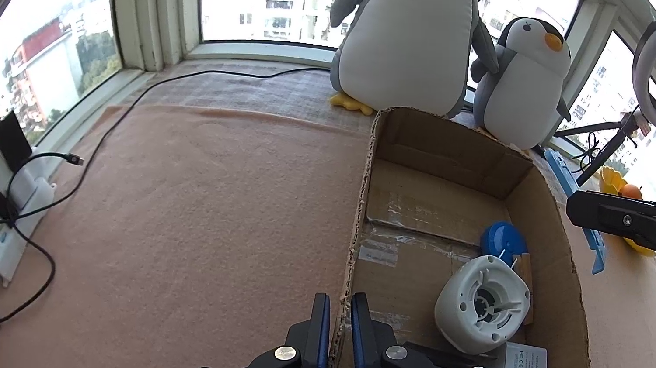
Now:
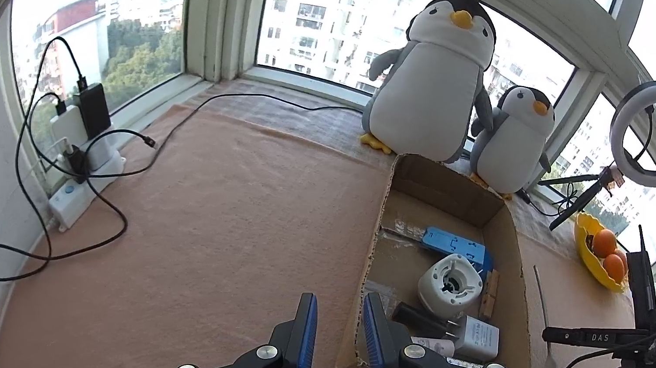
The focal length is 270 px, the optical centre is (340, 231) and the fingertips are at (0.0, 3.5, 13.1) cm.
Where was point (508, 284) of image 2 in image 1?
[554, 280]
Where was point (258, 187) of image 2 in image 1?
[193, 187]
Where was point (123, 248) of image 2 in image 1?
[52, 300]
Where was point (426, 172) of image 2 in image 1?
[422, 130]
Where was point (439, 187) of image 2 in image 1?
[442, 150]
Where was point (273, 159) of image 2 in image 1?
[213, 145]
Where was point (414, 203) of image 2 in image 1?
[411, 176]
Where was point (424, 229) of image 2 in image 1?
[429, 212]
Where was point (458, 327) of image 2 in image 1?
[493, 360]
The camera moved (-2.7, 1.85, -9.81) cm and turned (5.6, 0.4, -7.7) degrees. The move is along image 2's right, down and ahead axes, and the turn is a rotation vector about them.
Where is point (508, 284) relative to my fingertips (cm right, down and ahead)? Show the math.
In image 1: (554, 280)
Lens distortion: too large to triangulate
Depth ≈ 25.4 cm
Right of the camera ≈ 18.7 cm
Down from the camera ≈ 5.9 cm
Offset = (right, down, depth) − fingertips = (18.7, 5.9, 25.4) − (0.0, 3.5, 13.1) = (18.7, 2.4, 12.3) cm
Is that point where the fingertips would close? no
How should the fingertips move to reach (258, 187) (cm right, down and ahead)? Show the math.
In image 1: (193, 187)
Lens distortion: too large to triangulate
Depth ≈ 30.6 cm
Right of the camera ≈ -9.7 cm
Down from the camera ≈ -5.3 cm
Offset = (right, down, depth) − fingertips = (-9.7, -5.3, 30.6) − (0.0, 3.5, 13.1) = (-9.7, -8.8, 17.5) cm
Is that point where the fingertips would close? no
